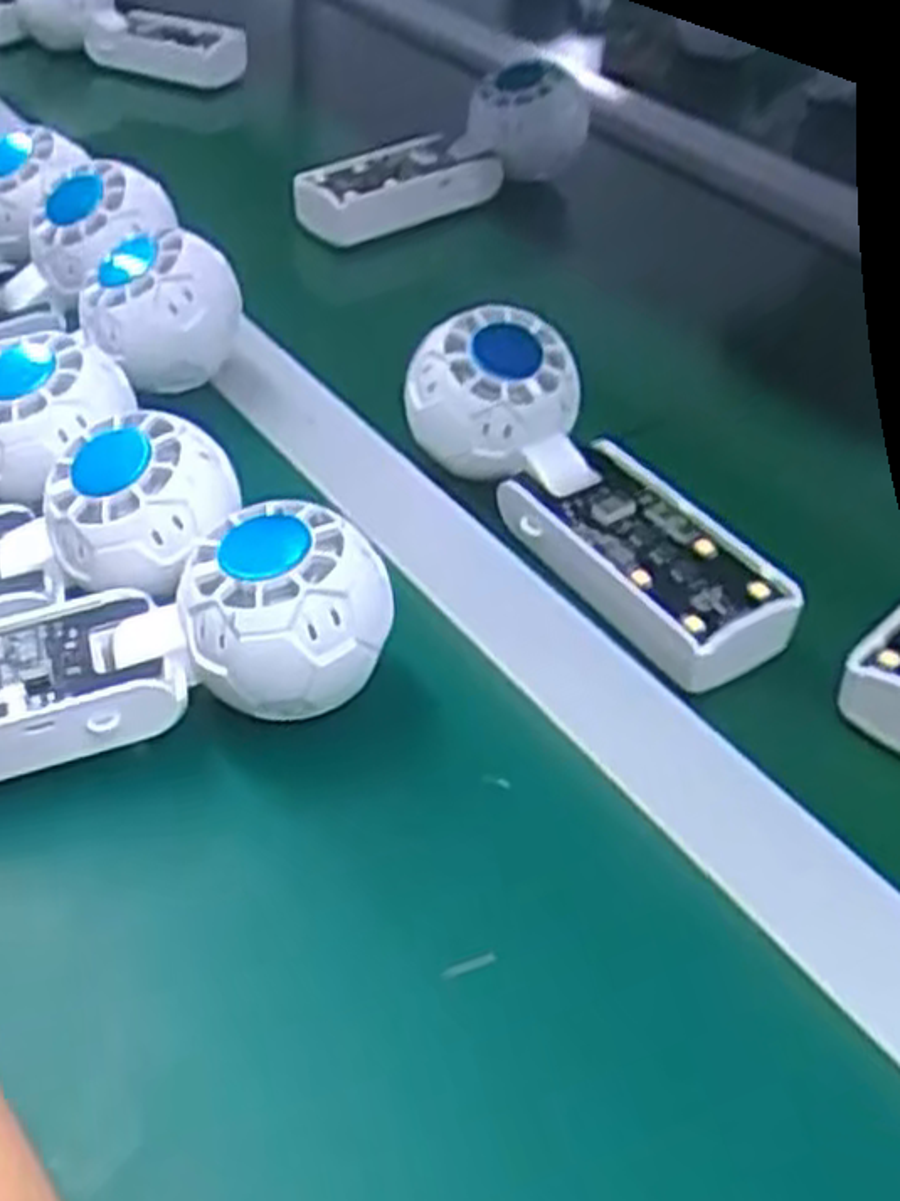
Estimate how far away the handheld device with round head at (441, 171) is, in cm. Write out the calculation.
Opposite edges: (307, 232), (585, 93)
True span ≈ 16.6 cm
Apparent span = √((585 - 307)² + (232 - 93)²) = 311 px
Focal length ≈ 1230 px
Distance = focal length × true span / apparent span = 1230 × 16.6 / 311 = 65.7 cm
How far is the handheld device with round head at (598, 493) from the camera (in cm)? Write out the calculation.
Opposite edges: (431, 328), (766, 663)
True span ≈ 16.5 cm
Apparent span = √((766 - 431)² + (663 - 328)²) = 474 px
Distance = focal length × true span / apparent span = 1230 × 16.5 / 474 = 42.8 cm
